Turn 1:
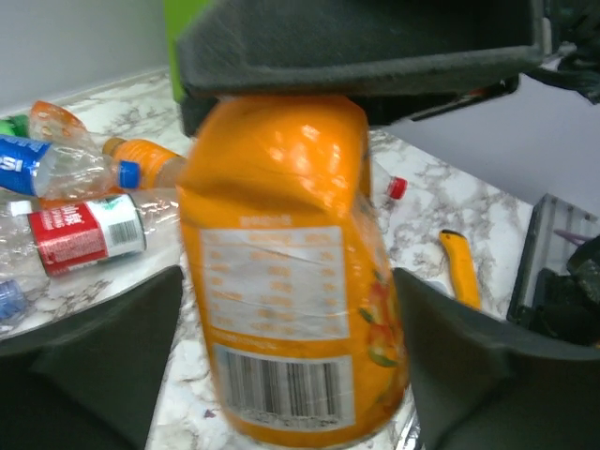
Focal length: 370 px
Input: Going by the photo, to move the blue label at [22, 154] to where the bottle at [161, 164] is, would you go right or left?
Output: right
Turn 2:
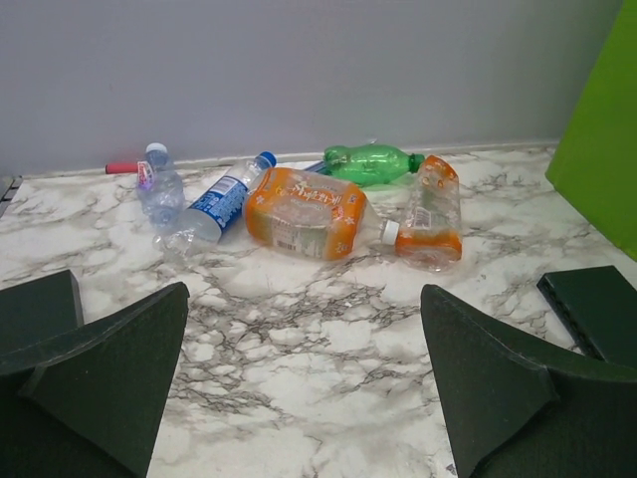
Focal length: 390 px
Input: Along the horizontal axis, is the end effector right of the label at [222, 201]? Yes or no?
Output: yes
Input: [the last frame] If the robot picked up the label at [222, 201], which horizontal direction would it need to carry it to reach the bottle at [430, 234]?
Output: right
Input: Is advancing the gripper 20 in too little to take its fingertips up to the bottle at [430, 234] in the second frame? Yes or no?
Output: no
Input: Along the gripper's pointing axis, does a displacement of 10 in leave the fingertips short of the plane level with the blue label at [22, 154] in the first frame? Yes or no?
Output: no
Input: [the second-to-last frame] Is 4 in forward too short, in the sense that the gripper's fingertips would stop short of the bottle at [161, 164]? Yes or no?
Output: yes
